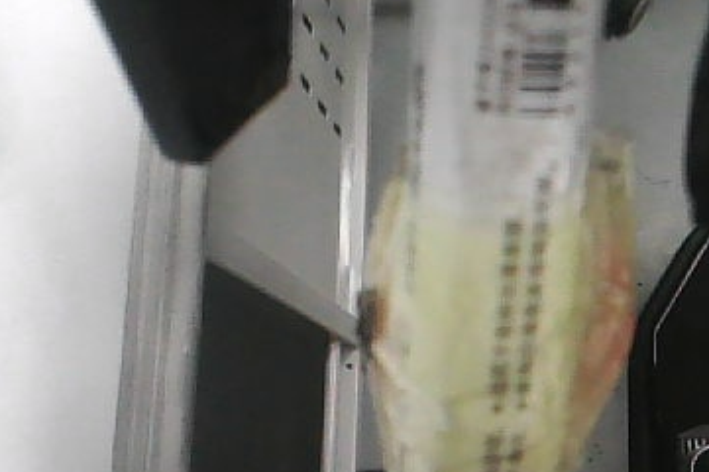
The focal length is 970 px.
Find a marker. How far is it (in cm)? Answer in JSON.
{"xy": [503, 335], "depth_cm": 8.4}
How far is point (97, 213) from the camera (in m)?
0.259
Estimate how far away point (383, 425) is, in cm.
9.6
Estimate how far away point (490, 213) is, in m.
0.080
